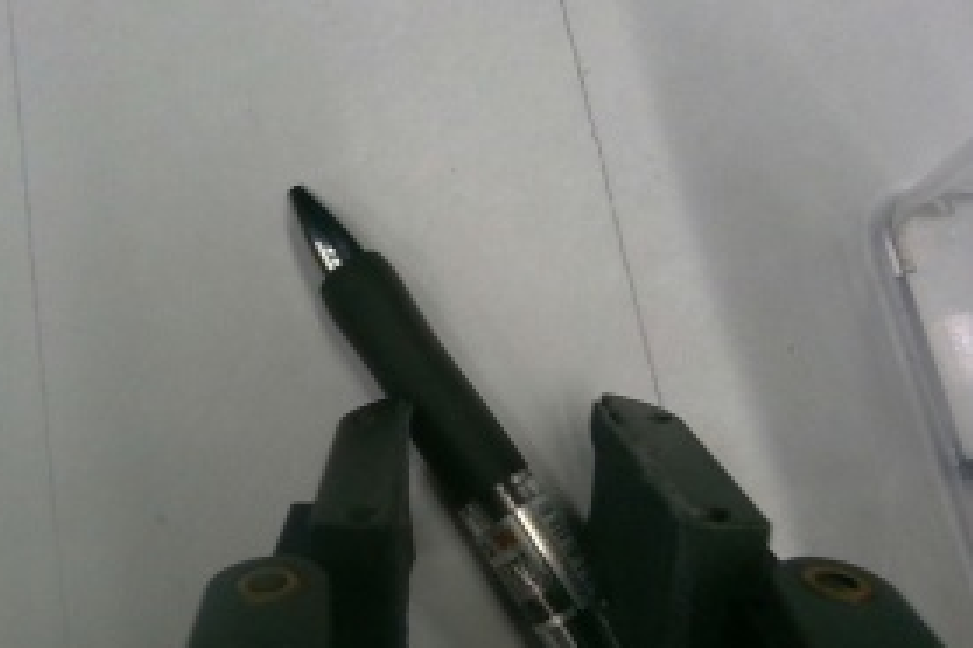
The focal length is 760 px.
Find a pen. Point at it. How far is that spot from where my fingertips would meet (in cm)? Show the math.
Where the fingertips would meet: at (495, 477), depth ≈ 11.2 cm
Pen: at (512, 516), depth ≈ 8.9 cm
Forward = object depth − fingertip depth = 8.9 − 11.2 = -2.3 cm
Right of the fingertips ≈ 0.0 cm
Down from the fingertips ≈ 0.3 cm
Straight-line distance = √(forward² + right² + down²) = √((-2.3)² + 0.0² + 0.3²) = 2.3 cm
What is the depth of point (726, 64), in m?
0.122
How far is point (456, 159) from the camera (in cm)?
12.0
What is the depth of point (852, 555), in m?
0.108
